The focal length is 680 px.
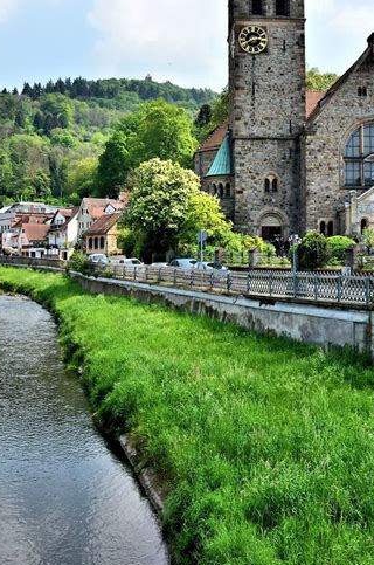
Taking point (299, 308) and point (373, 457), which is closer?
point (373, 457)

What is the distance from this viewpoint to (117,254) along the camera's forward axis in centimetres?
7328

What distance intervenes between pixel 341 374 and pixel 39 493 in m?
6.96

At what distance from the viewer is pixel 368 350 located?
54.9ft

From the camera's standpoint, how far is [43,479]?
14608mm

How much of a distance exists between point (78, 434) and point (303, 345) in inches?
255

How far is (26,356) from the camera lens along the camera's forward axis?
95.3 ft

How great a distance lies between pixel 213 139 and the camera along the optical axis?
61.8 m

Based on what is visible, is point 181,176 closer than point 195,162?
Yes

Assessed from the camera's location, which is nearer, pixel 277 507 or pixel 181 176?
pixel 277 507

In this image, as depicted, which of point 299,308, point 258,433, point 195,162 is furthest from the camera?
point 195,162

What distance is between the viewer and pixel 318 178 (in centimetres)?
5135

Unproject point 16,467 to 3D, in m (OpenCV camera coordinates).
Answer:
(-3.74, 4.04, 15.33)

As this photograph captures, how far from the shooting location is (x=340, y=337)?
58.6 feet

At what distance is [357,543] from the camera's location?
8.54 m

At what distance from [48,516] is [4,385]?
37.1 feet

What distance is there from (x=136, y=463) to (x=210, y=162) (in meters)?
48.1

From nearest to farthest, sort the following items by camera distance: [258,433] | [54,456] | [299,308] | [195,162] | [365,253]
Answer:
[258,433], [54,456], [299,308], [365,253], [195,162]

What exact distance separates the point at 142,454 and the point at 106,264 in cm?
3259

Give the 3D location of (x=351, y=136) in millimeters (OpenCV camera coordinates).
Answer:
(12623, -11220, 51461)

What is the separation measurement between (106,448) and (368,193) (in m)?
38.1

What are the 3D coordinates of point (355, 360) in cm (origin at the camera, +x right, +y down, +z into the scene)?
(408, 188, 1657)

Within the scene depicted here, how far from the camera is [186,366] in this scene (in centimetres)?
1889
